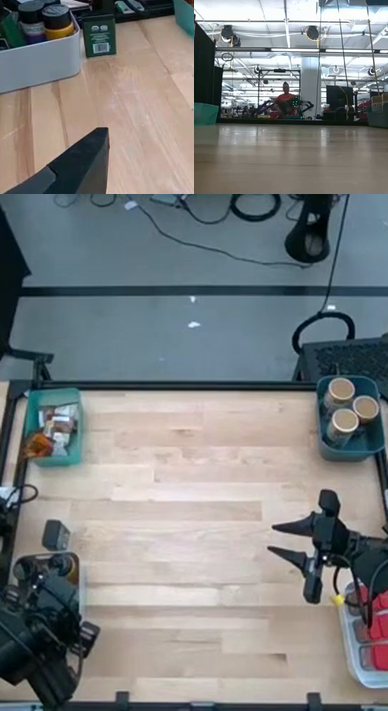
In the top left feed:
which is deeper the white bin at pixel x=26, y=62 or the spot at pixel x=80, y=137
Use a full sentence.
As for the white bin at pixel x=26, y=62 and the spot at pixel x=80, y=137, the farther away is the white bin at pixel x=26, y=62.
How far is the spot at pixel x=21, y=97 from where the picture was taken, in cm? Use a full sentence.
The spot at pixel x=21, y=97 sits 51 centimeters from the camera.
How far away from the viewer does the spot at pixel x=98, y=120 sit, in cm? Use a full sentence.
Looking through the camera, the spot at pixel x=98, y=120 is about 46 centimeters away.
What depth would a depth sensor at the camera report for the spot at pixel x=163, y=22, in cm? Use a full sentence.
From the lens, the spot at pixel x=163, y=22 is about 67 centimeters away.
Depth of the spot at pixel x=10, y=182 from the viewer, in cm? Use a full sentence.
From the viewpoint of this photo, the spot at pixel x=10, y=182 is 39 centimeters away.
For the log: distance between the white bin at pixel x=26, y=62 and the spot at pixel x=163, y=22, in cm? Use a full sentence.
As the crow flies, the white bin at pixel x=26, y=62 to the spot at pixel x=163, y=22 is 33 centimeters.
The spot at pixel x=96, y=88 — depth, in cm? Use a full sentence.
The range from the camera to the spot at pixel x=96, y=88 is 51 centimeters.
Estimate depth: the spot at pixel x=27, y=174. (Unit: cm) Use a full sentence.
In this image, the depth of the spot at pixel x=27, y=174 is roughly 40 centimeters.
